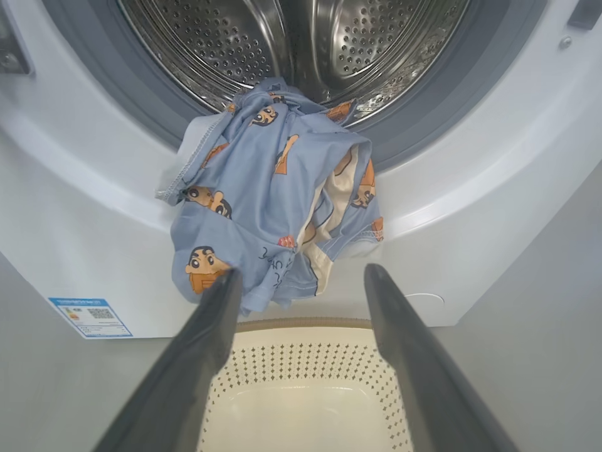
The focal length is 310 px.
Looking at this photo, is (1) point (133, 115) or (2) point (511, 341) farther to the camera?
(2) point (511, 341)

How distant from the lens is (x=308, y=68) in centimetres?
44.6

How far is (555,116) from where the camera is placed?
0.756 ft

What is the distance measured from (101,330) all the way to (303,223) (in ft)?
1.124

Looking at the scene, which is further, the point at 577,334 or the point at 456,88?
the point at 577,334

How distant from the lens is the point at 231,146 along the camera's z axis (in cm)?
23.3

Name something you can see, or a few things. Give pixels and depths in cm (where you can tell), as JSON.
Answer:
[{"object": "clothes", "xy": [303, 272], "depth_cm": 23.5}, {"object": "blue label sticker", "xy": [91, 317], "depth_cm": 37.4}, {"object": "steel drum", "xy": [313, 38]}]

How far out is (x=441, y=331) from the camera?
487 millimetres

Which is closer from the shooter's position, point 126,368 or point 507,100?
point 507,100

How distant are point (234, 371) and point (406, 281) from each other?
0.773 ft

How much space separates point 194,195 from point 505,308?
0.562m

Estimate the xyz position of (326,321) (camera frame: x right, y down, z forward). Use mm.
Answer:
(29, 108, 348)

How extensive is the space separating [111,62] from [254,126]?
0.329ft

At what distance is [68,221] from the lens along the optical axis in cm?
26.0

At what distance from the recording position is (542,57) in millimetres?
205

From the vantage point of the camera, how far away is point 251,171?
0.732 feet

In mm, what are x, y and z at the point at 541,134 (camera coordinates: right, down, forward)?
(199, -76, 240)

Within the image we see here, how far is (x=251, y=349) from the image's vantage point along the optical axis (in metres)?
0.357
